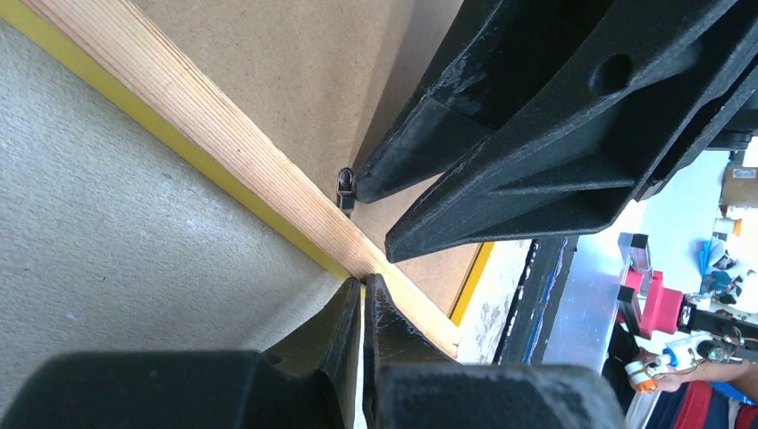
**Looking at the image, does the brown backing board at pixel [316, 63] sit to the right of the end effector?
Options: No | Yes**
No

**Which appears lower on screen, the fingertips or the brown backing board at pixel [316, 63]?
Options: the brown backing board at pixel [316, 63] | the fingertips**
the fingertips

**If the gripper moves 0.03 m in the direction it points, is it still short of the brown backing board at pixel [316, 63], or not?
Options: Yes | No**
Yes

